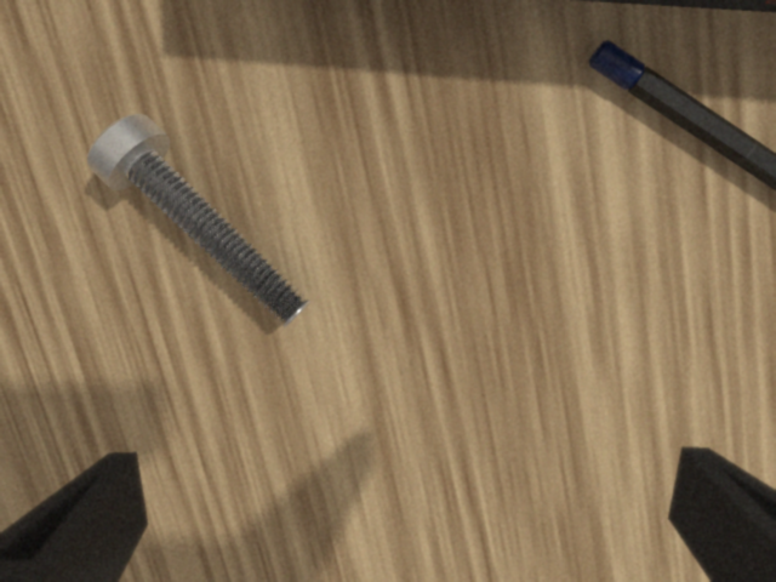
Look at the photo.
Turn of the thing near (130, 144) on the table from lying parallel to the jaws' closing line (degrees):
44
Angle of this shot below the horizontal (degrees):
75
